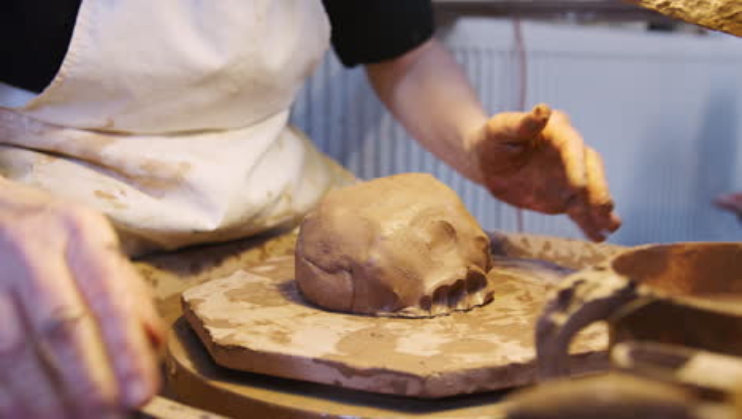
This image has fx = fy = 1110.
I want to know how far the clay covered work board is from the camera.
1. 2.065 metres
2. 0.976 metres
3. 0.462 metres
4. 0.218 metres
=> 2. 0.976 metres
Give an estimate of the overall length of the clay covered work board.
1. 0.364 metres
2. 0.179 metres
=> 1. 0.364 metres
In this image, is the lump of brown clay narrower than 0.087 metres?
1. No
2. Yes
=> 1. No
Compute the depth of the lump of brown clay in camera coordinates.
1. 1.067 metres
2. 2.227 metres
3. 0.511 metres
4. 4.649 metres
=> 1. 1.067 metres
